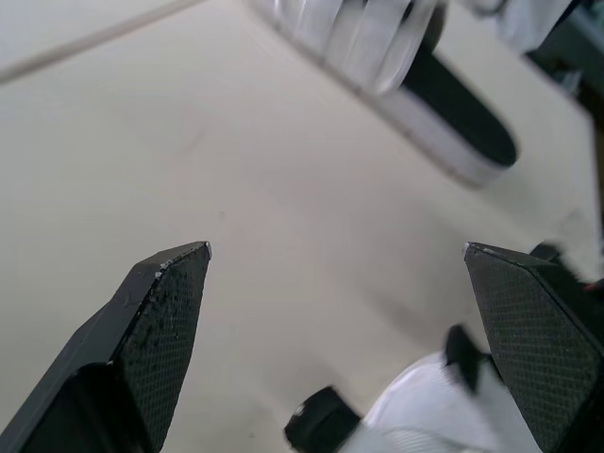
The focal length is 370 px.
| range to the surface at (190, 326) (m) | 0.081 |
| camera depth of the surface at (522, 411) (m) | 0.073 |
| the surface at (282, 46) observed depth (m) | 0.228 |
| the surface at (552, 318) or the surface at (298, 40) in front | surface at (552, 318) |
